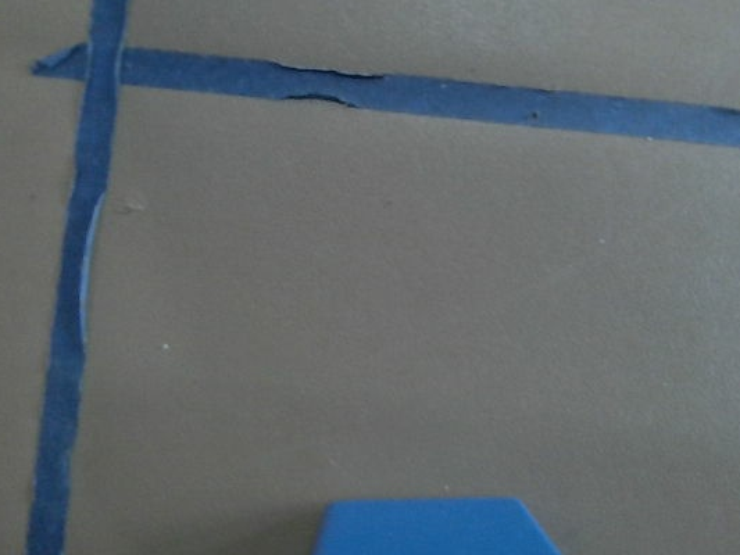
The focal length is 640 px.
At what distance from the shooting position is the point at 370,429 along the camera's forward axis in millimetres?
172

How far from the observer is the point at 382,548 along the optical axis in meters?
0.14

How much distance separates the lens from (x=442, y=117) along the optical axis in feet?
0.58

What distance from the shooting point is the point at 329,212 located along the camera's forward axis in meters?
0.18

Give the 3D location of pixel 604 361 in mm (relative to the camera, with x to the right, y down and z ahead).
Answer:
(63, 23, 171)

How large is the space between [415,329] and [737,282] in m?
0.09

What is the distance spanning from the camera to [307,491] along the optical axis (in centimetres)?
17.1

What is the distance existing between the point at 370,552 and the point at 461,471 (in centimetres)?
4.6

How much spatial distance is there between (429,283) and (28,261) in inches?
4.36

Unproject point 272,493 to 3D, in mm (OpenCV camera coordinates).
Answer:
(-26, 58, 172)

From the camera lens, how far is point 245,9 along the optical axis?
181 mm

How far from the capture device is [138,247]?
0.18 metres

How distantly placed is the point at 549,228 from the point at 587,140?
2.6 centimetres

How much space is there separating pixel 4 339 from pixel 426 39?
0.468 feet

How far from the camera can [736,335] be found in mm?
170

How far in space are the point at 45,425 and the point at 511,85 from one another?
0.517ft

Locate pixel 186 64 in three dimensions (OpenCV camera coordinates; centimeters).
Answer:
(-5.1, -5.9, 18.1)

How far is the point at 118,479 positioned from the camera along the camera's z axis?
173mm
